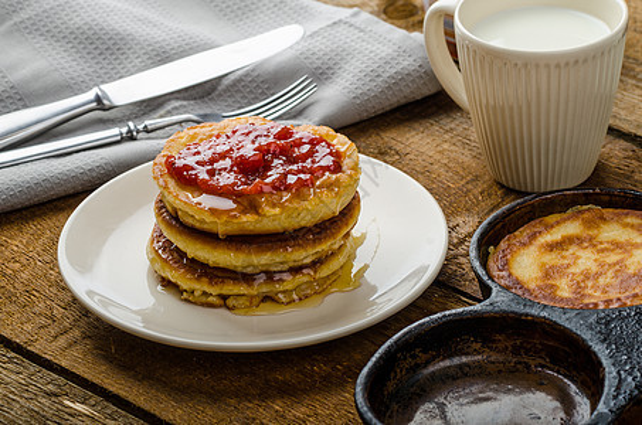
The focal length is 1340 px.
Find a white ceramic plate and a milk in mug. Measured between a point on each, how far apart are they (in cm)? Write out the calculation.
White ceramic plate: at (192, 326), depth ≈ 66.2 cm
Milk in mug: at (540, 29), depth ≈ 75.5 cm
Offset in the image plane ≈ 24.7 cm
Depth offset = 75.5 − 66.2 = 9.3 cm
Distance = √(offset in the image plane² + depth offset²) = √(24.7² + 9.3²) = 26.4 cm
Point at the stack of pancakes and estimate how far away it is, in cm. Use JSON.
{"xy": [252, 228], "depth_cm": 65.8}
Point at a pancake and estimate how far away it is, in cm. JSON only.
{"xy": [243, 284], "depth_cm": 67.2}
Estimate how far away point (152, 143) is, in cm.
83.2
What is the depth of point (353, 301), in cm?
67.9
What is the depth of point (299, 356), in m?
0.661
